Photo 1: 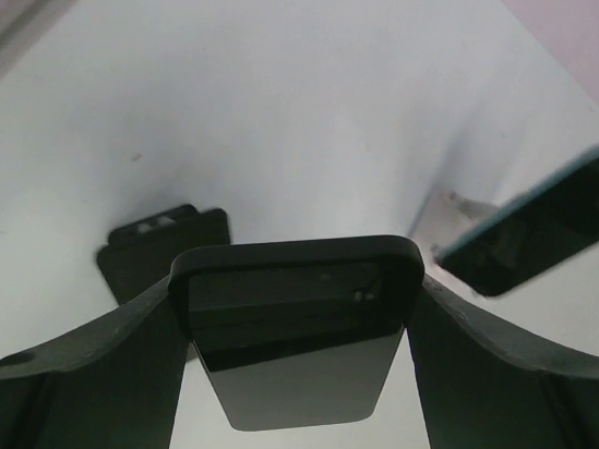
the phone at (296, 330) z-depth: 0.145 m.
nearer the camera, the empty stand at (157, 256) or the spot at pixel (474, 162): The empty stand at (157, 256).
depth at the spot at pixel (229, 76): 0.356 m.
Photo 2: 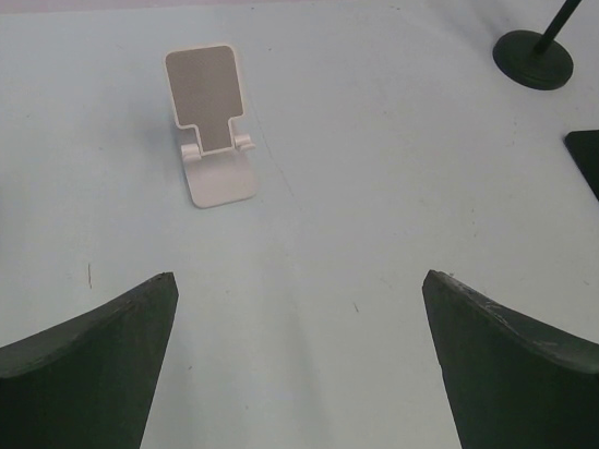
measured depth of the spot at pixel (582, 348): 0.079 m.
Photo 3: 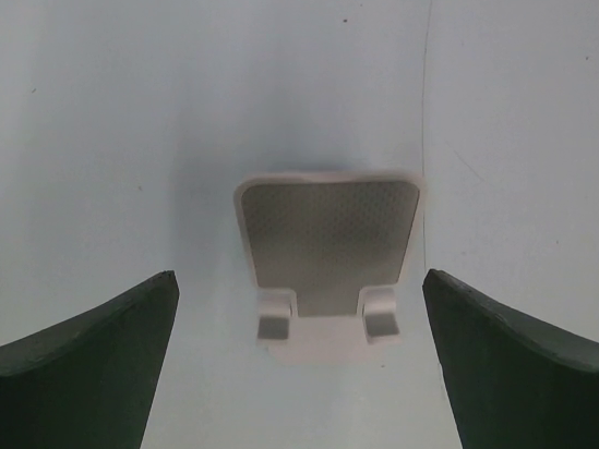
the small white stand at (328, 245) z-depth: 0.161 m.
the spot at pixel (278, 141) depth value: 0.261 m.
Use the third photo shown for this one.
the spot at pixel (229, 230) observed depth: 0.259 m.
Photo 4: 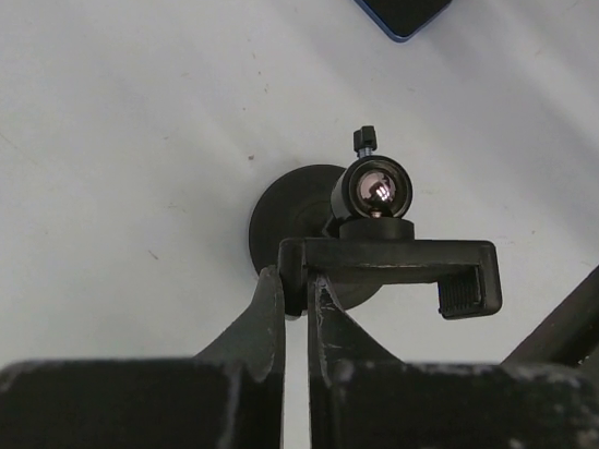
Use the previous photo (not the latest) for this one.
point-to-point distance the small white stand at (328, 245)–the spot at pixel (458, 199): 0.130 m.
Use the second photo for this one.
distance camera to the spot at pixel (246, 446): 0.328 m.
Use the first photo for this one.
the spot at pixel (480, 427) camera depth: 0.084 m.
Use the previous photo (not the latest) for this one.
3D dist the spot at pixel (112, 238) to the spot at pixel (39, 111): 0.094 m.
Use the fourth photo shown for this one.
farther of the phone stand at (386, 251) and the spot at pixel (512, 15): The spot at pixel (512, 15).
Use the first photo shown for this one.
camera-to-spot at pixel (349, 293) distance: 0.131 m.
